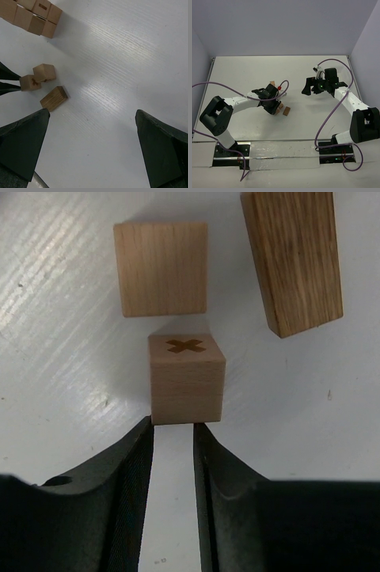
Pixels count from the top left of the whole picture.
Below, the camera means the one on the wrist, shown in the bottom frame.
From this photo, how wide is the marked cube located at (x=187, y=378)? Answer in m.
0.030
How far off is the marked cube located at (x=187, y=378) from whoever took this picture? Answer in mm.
123
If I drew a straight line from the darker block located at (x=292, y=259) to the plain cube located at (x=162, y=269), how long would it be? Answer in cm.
5.4
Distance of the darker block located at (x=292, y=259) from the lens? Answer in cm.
12.0
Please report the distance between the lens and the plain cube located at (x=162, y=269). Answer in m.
0.102
